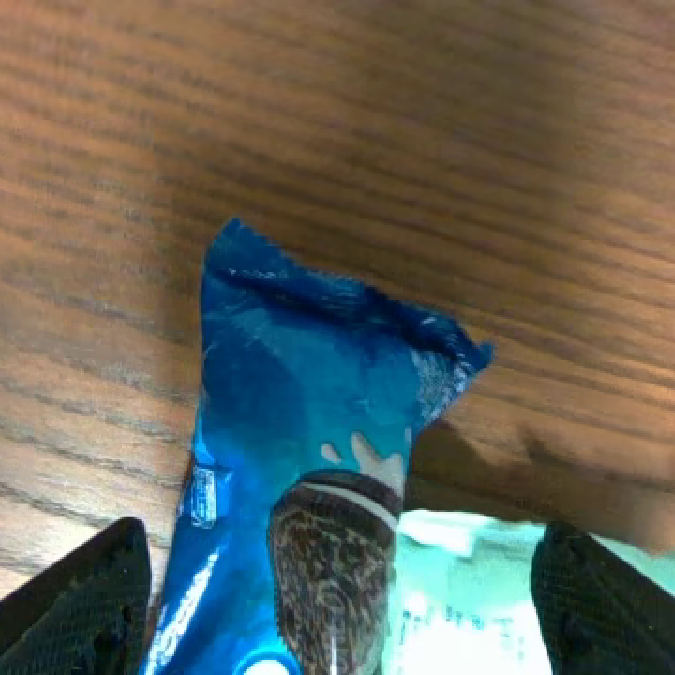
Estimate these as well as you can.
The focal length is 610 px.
Input: Hey, if I want the gripper to keep clear of the blue cookie pack at (340, 366), should it head down or up in the picture?
Output: down
Input: Horizontally in the photo, is the path from the pale green packet at (460, 602) to the blue cookie pack at (340, 366) to the right or to the left?
Output: left
Input: The blue cookie pack at (340, 366) stays where it is. Does the pale green packet at (460, 602) need to move up or down in the image to get there?
Output: up
